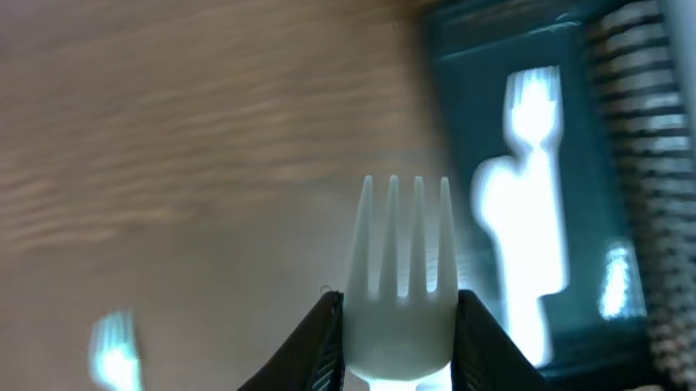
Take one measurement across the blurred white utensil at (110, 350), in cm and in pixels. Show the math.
Actual size ≈ 3.9 cm
Opposite edges: (89, 350), (138, 350)
Size in the image = 138 - 89 = 49 px
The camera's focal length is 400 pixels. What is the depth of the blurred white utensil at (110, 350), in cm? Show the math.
Depth = focal length × actual size / size in the image = 400 × 3.9 / 49 = 31.8 cm
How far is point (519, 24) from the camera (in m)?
0.268
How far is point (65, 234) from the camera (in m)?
0.299
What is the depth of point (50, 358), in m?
0.310
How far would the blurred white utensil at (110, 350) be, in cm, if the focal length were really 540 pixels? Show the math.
Depth = focal length × actual size / size in the image = 540 × 3.9 / 49 = 43.0 cm
